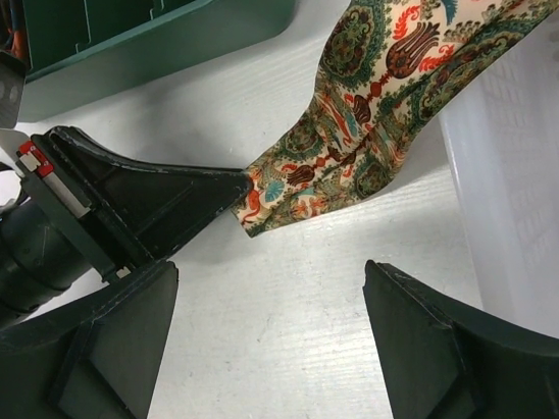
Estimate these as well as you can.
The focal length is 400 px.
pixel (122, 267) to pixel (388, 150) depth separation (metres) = 0.067
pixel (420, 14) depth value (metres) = 0.120
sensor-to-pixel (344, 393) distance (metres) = 0.260
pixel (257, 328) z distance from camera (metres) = 0.284
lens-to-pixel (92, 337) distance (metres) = 0.080
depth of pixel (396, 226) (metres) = 0.239
